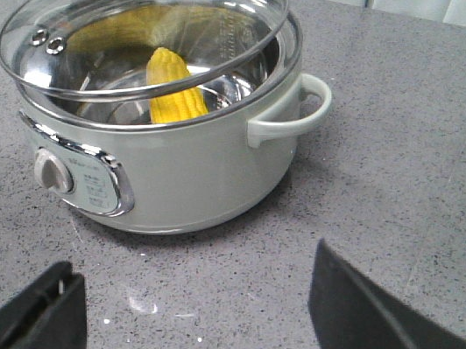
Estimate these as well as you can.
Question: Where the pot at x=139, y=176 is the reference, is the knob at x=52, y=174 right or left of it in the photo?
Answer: Left

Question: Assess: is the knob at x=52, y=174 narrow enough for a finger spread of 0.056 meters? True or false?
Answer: True

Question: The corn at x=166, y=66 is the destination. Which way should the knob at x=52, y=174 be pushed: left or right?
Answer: Right

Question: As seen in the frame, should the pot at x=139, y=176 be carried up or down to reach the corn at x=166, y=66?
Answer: Up

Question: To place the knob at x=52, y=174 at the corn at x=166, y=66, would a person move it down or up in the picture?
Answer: Up

